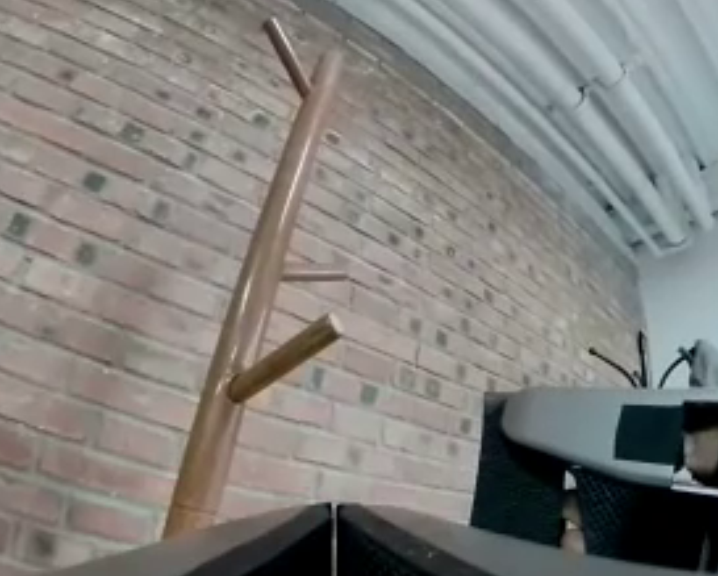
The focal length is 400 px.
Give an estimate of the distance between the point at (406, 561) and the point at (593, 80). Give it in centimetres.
167.8
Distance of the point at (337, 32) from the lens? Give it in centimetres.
105.5
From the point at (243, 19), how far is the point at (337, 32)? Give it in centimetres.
31.3
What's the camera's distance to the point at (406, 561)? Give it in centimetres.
7.4
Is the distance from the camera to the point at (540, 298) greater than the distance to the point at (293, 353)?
yep
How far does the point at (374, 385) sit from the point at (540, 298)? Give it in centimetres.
74.1
